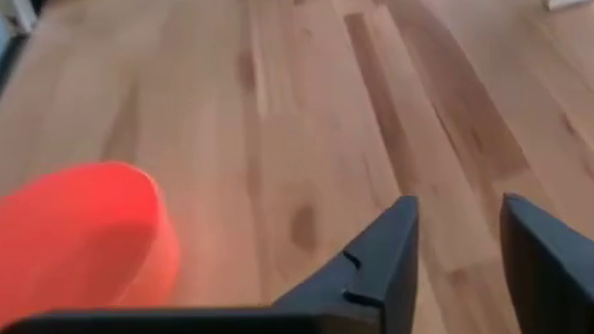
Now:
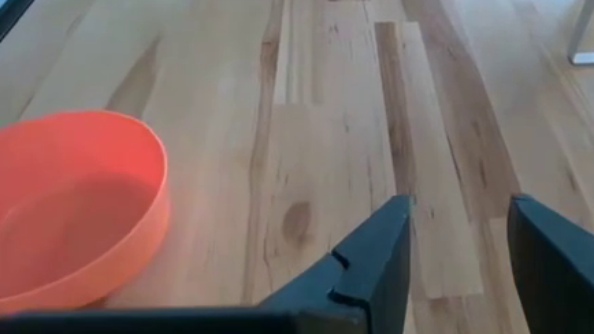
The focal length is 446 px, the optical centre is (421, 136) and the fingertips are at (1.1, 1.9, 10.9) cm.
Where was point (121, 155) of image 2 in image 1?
[118, 202]
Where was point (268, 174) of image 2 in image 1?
[267, 188]
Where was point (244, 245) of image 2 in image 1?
[256, 262]
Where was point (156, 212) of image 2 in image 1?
[162, 248]
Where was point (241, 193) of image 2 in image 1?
[244, 212]
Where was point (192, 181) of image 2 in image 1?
[194, 211]
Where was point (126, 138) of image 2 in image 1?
[119, 184]
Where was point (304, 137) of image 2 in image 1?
[295, 143]
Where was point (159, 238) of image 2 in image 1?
[172, 272]
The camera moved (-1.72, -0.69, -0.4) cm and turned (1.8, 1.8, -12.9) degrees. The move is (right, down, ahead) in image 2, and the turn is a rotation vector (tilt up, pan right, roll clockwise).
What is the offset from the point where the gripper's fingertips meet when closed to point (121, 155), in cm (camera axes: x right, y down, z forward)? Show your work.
Same point in image 1: (118, 202)
Lens distortion: small
Without the rotation = (118, 202) rotated by (-1.8, -1.8, 12.9) degrees = (87, 145)
Parallax in x = 87 − 121 = -34 px
Pixels from centre = 87 − 421 = -334 px
Depth = (focal length × move right − pixels from centre × move ahead) / parallax = (446 × (-1.72) − (-334) × (-0.4)) / (-34) = (-767.12 − 133.6) / (-34) = -900.72 / (-34) = 26.5 cm
Right of the camera ≈ -18.1 cm
Down from the camera ≈ 1.2 cm
From the fingertips = (right, down, depth) − fingertips = (-18.1, 1.2, 26.5) − (1.1, 1.9, 10.9) = (-19.2, -0.7, 15.6) cm
Is that point where the fingertips would close? no
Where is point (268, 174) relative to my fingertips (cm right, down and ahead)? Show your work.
Same point in image 1: (267, 188)
Lens distortion: small
Without the rotation = (267, 188) rotated by (-1.8, -1.8, 12.9) degrees = (241, 165)
Parallax in x = 241 − 268 = -27 px
Pixels from centre = 241 − 421 = -180 px
Depth = (focal length × move right − pixels from centre × move ahead) / parallax = (446 × (-1.72) − (-180) × (-0.4)) / (-27) = (-767.12 − 72) / (-27) = -839.12 / (-27) = 31.1 cm
Right of the camera = (x − centre x) × depth / focal length = (268 − 421) × 31.1 / 446 = -10.7 cm
Down from the camera = (y − centre y) × depth / focal length = (174 − 136) × 31.1 / 446 = 2.6 cm
From the fingertips = (right, down, depth) − fingertips = (-10.7, 2.6, 31.1) − (1.1, 1.9, 10.9) = (-11.8, 0.7, 20.2) cm
Is that point where the fingertips would close? no
